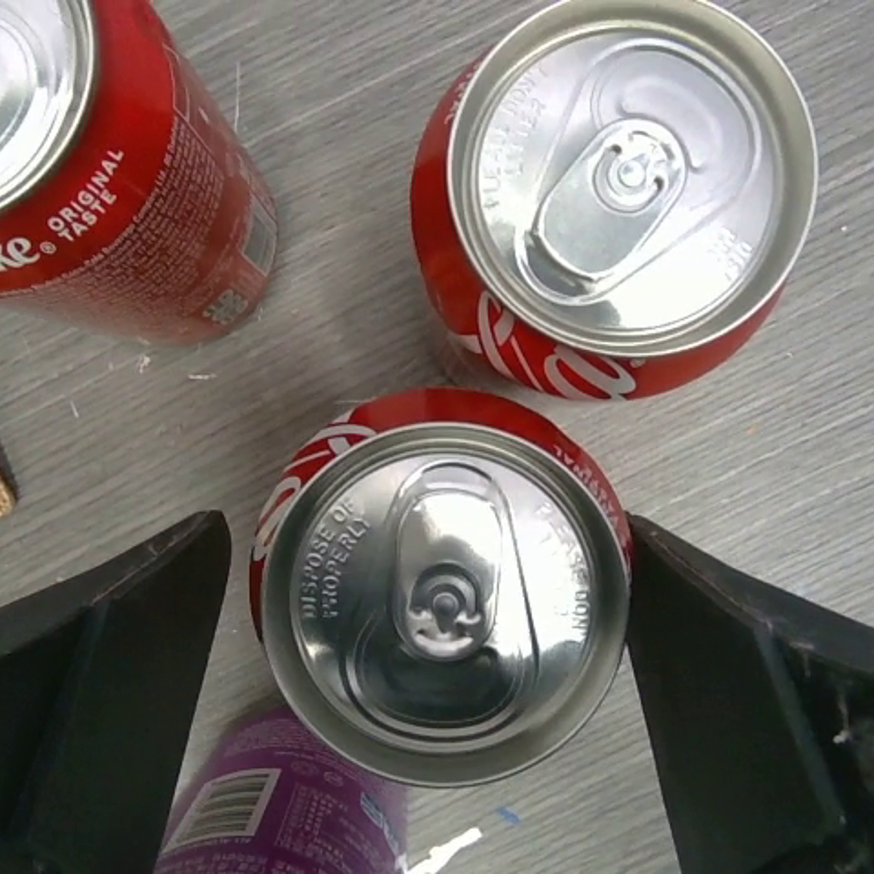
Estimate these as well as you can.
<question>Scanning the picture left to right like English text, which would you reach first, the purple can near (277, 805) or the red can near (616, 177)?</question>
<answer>the purple can</answer>
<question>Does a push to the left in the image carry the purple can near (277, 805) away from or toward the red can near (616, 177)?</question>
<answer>away from</answer>
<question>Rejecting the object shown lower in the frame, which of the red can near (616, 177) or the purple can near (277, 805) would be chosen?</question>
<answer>the red can</answer>
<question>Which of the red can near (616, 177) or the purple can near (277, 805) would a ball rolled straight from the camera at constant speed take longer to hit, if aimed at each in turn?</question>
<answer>the purple can</answer>
